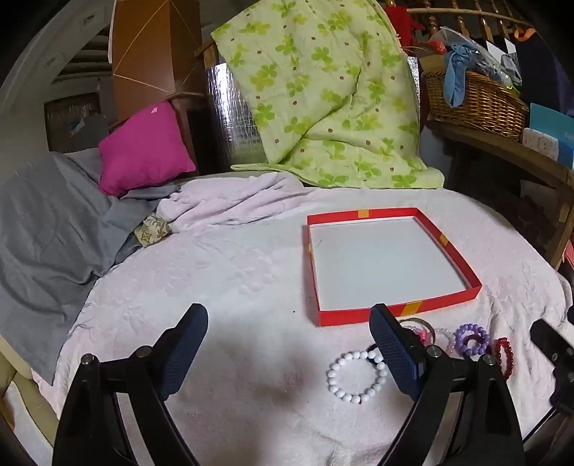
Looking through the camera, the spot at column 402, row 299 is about 11 in away.
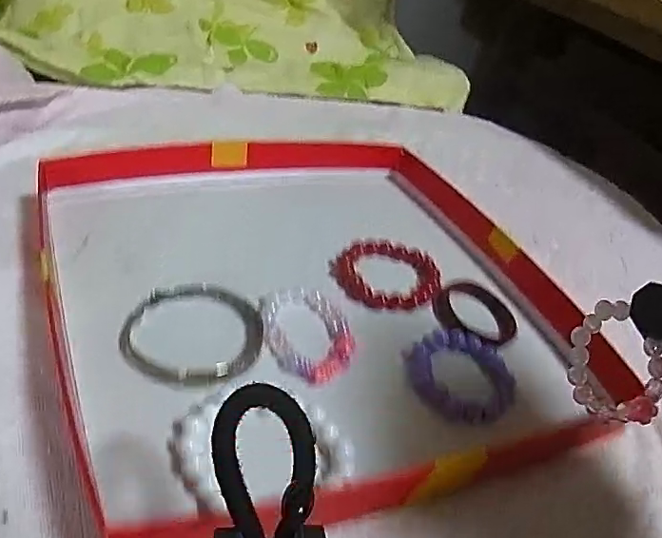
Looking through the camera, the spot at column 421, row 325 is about 12 in away.
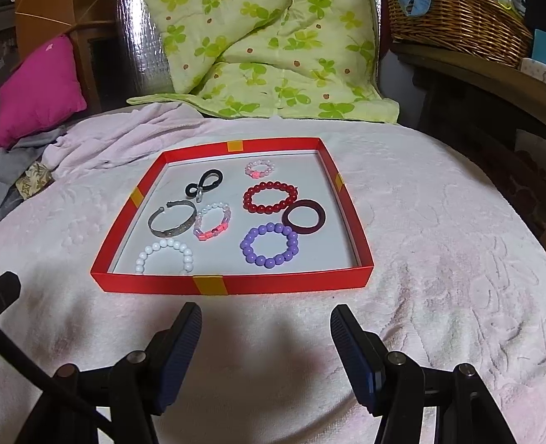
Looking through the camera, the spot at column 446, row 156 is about 18 in away.
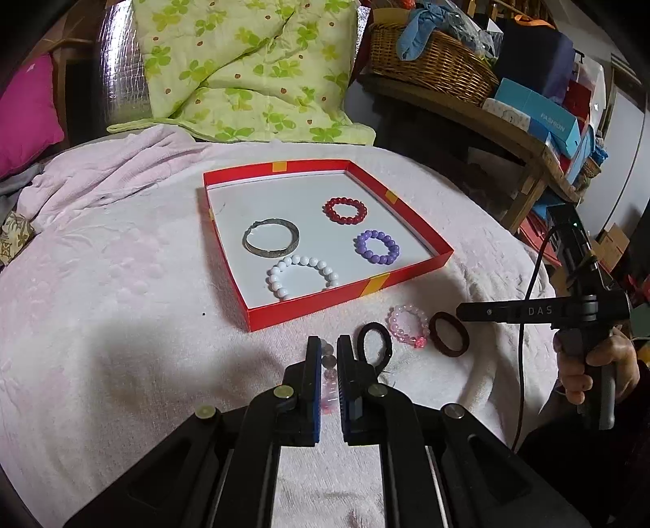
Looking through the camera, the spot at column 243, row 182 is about 14 in away.
